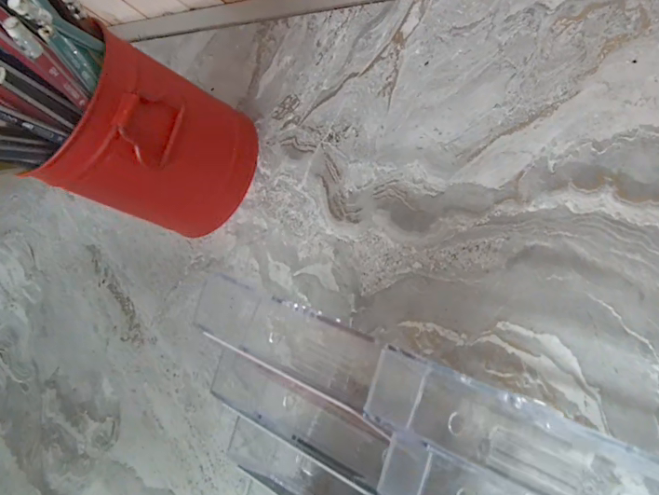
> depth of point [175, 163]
Estimated at 40.5 centimetres.
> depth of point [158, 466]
Estimated at 43.1 centimetres.
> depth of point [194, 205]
Estimated at 43.2 centimetres.
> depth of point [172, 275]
Estimated at 48.0 centimetres.
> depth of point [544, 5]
Estimated at 32.9 centimetres.
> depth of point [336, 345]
Estimated at 36.1 centimetres.
